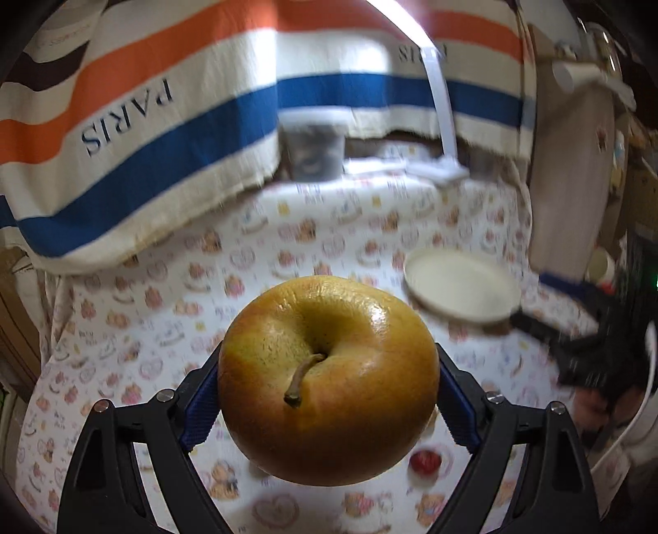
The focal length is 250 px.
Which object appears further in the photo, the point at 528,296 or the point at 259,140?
the point at 528,296

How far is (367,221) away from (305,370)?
1.056ft

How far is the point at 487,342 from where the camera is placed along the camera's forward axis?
26.4 centimetres

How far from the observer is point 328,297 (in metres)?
0.09

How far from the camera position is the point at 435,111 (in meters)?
0.34

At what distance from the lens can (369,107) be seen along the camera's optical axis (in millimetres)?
324

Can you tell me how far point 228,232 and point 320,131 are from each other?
179 mm

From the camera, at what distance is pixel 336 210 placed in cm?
34.0

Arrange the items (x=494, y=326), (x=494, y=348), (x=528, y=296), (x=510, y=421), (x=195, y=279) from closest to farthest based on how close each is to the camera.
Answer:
(x=510, y=421) < (x=494, y=348) < (x=494, y=326) < (x=195, y=279) < (x=528, y=296)

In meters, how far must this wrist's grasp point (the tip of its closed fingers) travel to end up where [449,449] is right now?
0.16

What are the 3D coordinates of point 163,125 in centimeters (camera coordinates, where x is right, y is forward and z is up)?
(-18.0, 19.7, 16.3)

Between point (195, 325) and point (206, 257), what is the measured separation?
9.4cm

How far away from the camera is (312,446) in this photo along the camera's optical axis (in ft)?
0.17

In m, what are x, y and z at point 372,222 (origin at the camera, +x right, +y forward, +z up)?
(0.068, 0.368, 0.077)

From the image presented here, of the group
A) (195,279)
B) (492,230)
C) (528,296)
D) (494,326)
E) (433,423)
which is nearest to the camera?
(433,423)

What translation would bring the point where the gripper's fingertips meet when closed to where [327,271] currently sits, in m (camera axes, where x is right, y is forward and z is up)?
(0.000, 0.254, 0.039)

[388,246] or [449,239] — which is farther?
[449,239]

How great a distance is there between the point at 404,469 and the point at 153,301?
1.249 feet

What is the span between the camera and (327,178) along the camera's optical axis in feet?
1.09

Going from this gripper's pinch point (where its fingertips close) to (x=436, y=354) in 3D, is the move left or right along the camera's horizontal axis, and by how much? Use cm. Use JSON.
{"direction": "right", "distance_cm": 3.7}

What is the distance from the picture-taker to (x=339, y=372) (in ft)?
0.21

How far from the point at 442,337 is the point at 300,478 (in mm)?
269

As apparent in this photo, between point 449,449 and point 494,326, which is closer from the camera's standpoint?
point 449,449

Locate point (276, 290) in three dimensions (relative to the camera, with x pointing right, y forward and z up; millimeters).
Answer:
(-18, 89, -6)

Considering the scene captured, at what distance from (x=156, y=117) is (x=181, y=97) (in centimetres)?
3.5

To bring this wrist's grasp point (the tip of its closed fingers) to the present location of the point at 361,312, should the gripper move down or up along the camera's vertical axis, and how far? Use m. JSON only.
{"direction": "up", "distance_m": 0.022}

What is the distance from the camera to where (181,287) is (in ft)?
1.07
